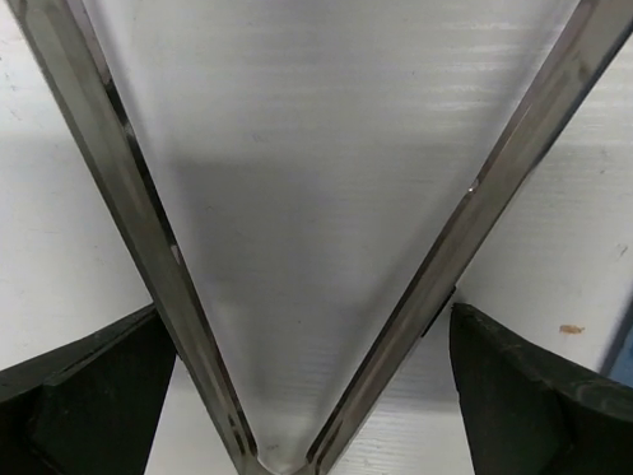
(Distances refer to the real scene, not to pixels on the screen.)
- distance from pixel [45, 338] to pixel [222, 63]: 4.9 in
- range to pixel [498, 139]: 4.6 in
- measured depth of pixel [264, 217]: 5.4 in
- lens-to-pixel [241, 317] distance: 6.3 in
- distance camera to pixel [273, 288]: 6.0 in
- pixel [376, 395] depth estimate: 6.5 in
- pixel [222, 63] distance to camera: 4.6 in
